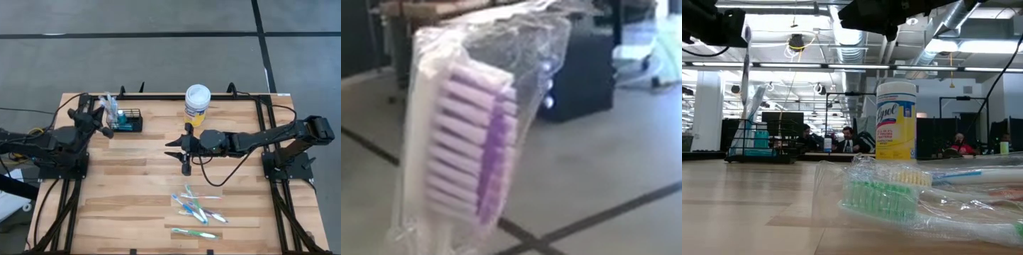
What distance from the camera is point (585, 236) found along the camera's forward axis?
98.87 inches

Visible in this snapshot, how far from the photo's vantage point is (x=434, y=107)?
3.88 inches

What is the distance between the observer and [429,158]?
3.96 inches

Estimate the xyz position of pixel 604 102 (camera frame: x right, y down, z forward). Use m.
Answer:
(0.608, -0.165, 4.156)

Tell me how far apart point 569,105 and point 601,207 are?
1.365 meters

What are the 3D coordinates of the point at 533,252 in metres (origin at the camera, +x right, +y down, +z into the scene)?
(0.085, 0.516, 2.395)

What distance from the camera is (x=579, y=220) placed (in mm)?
2660

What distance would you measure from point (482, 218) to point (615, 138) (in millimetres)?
3603

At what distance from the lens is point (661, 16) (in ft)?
19.436

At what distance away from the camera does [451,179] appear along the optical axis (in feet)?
0.328

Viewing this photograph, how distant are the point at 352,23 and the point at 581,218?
330.3cm

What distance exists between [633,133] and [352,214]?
70.66 inches

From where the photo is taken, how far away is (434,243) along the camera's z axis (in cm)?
10.3

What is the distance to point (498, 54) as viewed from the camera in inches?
4.07

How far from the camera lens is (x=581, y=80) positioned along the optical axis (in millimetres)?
4027

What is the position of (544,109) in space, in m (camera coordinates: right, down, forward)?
(0.201, -0.119, 4.037)
